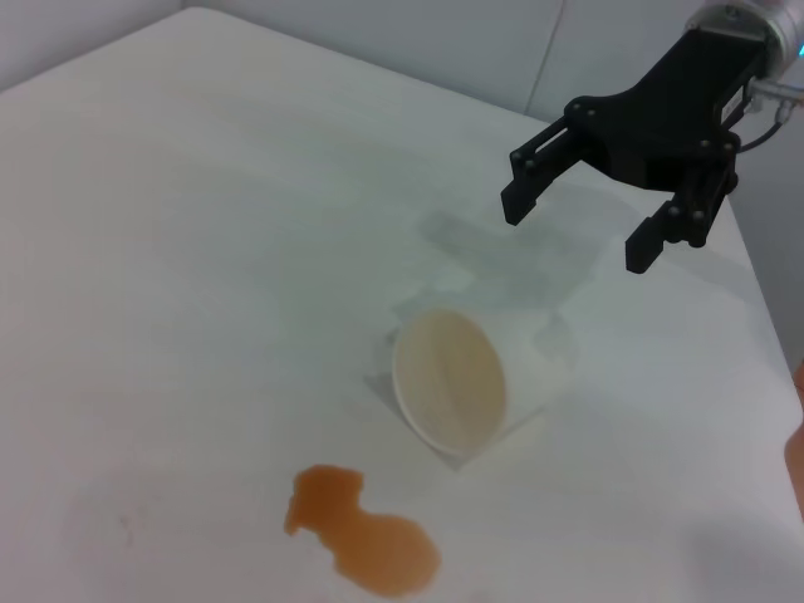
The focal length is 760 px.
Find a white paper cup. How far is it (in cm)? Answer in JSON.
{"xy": [472, 373], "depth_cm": 40.6}
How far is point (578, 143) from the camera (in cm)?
41.3
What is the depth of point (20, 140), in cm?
51.3
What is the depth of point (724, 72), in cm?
38.9
